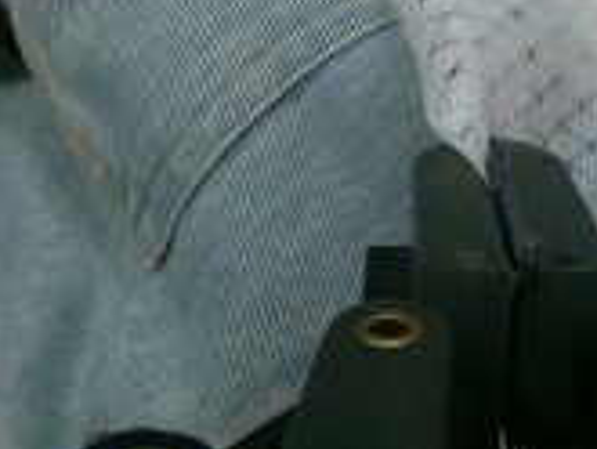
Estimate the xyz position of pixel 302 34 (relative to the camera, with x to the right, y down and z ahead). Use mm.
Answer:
(1, -37, 151)

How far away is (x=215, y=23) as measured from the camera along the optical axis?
0.156 metres

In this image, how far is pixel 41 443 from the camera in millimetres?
190

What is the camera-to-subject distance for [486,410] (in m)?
0.081

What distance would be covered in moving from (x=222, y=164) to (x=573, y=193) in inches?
2.90

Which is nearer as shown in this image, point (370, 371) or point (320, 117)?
point (370, 371)

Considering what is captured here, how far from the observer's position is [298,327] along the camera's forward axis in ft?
0.461

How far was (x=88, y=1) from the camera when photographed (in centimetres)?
16.8

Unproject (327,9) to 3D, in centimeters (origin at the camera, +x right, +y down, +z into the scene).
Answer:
(0.6, -4.3, 15.4)

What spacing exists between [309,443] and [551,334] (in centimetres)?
3.0

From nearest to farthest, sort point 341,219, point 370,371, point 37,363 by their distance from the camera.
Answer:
point 370,371 < point 341,219 < point 37,363

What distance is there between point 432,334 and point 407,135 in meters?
0.077

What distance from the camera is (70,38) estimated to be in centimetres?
17.1

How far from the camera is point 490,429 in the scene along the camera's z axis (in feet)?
0.266

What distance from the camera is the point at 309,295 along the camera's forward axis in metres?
0.141

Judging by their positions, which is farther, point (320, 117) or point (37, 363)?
point (37, 363)

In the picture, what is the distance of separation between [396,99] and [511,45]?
2.4 cm

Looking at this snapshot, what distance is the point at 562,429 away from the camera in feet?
0.261

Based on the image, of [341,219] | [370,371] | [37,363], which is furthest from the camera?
[37,363]

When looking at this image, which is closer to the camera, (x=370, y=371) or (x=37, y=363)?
(x=370, y=371)

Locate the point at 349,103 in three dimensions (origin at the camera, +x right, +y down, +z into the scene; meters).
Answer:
(0.010, -0.023, 0.145)

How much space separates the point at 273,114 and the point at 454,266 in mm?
75
